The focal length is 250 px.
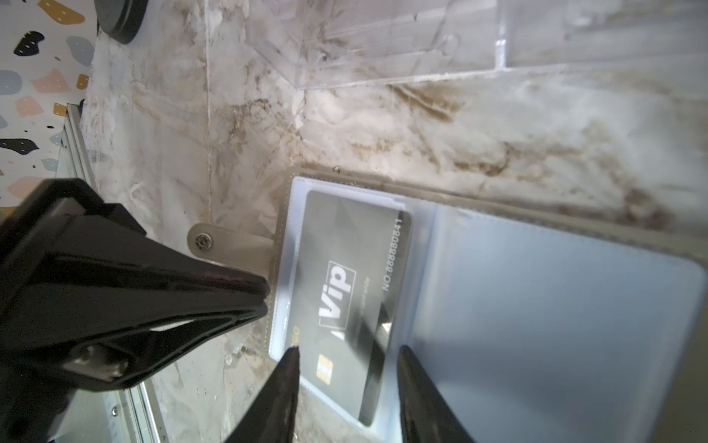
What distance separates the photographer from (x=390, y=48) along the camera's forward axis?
0.11m

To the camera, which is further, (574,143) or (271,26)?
(271,26)

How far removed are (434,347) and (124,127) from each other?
36.6 cm

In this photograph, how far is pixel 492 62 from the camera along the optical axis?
86 mm

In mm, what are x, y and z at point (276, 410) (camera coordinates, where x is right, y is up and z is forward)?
(-19, -47, 66)

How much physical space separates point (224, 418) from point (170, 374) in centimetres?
8.5

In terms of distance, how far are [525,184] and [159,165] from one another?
279 millimetres

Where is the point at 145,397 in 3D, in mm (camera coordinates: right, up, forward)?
(-208, -169, 253)

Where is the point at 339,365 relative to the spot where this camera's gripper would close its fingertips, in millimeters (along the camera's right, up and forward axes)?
(-5, -12, 20)

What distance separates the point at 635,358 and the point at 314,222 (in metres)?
0.12

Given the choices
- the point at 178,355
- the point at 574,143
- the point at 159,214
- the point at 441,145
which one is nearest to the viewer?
the point at 574,143

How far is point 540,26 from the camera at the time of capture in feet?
0.26

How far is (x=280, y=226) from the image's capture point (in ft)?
0.46

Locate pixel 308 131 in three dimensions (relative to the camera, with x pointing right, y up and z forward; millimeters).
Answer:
(-21, 44, 132)

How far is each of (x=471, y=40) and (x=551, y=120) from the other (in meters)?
0.04

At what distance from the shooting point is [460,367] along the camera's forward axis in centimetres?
9.2

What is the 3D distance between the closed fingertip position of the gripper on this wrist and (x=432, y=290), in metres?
0.04

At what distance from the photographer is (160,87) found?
0.745 feet

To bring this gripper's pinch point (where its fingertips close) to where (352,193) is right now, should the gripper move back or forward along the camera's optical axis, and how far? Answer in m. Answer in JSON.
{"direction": "forward", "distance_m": 0.019}

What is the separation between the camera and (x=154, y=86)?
0.23m

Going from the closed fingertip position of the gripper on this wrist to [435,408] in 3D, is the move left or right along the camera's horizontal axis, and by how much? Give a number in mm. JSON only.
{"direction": "right", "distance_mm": 22}

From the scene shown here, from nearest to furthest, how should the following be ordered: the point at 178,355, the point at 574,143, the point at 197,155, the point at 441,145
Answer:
the point at 574,143 < the point at 441,145 < the point at 178,355 < the point at 197,155

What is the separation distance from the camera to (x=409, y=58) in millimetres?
102

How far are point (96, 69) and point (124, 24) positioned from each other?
0.14 m

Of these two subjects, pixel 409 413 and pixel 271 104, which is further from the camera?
pixel 271 104

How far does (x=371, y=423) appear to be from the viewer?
107 millimetres
